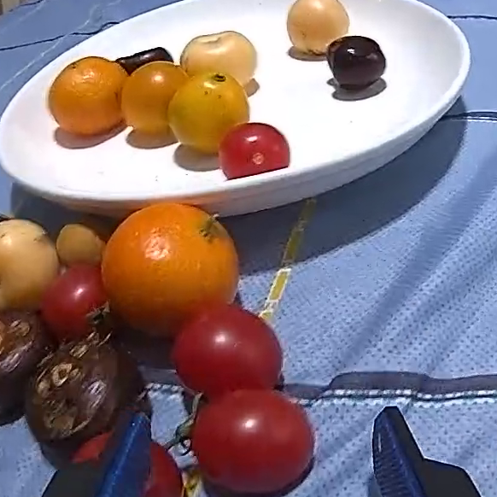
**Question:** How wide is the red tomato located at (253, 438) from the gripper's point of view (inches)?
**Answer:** about 1.2in

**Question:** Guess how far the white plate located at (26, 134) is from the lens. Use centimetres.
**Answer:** about 25.8cm

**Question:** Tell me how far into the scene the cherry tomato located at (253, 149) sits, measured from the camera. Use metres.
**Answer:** about 0.196m

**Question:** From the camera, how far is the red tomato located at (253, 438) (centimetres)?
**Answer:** about 12.6cm

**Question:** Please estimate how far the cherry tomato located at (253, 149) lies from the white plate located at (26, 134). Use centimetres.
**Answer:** about 14.4cm

